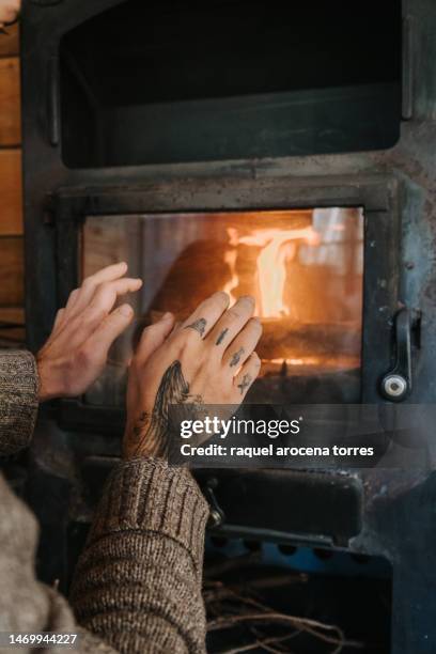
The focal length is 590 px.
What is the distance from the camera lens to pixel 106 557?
1.67 ft

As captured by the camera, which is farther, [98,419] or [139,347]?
[98,419]

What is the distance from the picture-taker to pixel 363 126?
3.43ft

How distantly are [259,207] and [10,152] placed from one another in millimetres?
576

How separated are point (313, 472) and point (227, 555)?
17.8 inches

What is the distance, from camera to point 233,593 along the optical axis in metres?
1.10

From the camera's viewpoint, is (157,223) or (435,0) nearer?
(435,0)

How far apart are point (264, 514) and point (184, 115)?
2.44 ft

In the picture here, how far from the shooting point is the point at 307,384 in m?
0.90

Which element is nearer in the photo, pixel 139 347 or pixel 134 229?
pixel 139 347

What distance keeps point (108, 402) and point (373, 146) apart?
63cm

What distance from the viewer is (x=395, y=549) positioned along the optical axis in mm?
837

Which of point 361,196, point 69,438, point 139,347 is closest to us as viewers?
point 139,347

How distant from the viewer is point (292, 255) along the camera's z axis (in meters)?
0.91

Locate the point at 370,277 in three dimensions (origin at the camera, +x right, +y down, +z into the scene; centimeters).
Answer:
(21, -7, 82)

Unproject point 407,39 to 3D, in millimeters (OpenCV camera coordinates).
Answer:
(258, -392, 809)

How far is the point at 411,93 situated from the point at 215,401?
1.65 feet

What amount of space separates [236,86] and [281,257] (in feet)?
1.27

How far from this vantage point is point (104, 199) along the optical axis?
919 millimetres

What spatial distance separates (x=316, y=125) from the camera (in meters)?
1.07

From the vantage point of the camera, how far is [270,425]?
2.71 feet

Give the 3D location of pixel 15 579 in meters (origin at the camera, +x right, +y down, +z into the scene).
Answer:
(-0.13, 0.16, 0.38)

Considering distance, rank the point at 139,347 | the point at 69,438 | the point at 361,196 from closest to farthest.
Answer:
the point at 139,347
the point at 361,196
the point at 69,438
